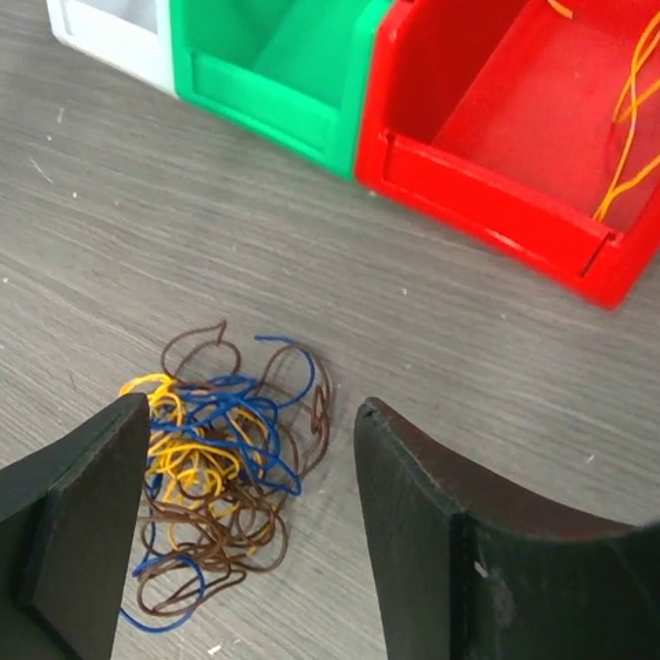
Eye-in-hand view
In screen terms, is the red bin @ column 491, row 134 up or down from the white bin @ column 114, row 28?
Answer:
down
Seen in this image, does the gripper lie right or left of the red bin @ column 491, row 134?
Answer:
left
For the green bin @ column 272, row 55 to end up at the white bin @ column 114, row 28, does it shift right or left?
Answer:
left
Would 0.1 meters of travel straight ahead put the fingertips short of the red bin @ column 491, row 134? Yes or no?
Answer:
yes
